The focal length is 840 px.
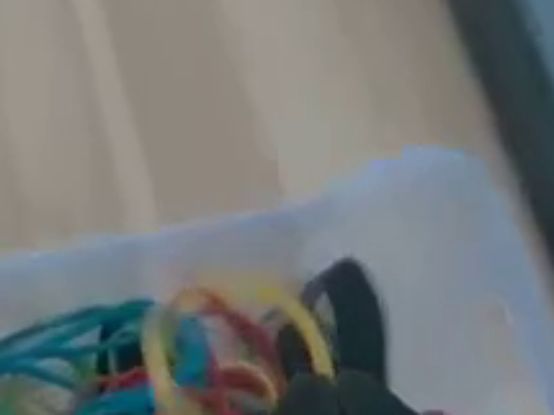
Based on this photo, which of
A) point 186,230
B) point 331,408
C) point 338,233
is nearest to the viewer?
point 331,408

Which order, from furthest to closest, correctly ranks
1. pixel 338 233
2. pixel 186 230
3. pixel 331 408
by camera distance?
pixel 338 233, pixel 186 230, pixel 331 408

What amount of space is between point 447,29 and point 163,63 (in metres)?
0.128

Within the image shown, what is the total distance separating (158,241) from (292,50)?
0.330 ft

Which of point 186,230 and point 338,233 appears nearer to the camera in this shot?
point 186,230

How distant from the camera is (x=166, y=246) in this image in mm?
286

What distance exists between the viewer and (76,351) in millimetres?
241

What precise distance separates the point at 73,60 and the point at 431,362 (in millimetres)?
168

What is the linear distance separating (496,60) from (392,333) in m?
0.130

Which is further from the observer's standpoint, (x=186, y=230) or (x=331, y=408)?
(x=186, y=230)

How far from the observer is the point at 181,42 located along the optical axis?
32.2 cm

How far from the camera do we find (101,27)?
313 mm

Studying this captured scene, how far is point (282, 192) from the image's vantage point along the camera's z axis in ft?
1.019

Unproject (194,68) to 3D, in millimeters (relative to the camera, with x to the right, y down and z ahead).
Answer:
(-31, -51, 319)

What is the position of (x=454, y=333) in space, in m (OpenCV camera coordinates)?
(0.065, 0.047, 0.310)

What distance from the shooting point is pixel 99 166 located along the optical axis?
290mm

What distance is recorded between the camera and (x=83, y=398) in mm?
230

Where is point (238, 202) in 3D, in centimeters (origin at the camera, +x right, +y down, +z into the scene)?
(-1.4, -0.1, 30.2)

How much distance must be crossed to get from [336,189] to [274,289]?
0.051 metres

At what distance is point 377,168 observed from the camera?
1.079ft

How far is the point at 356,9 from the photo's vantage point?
14.09 inches

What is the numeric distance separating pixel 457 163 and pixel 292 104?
0.234ft
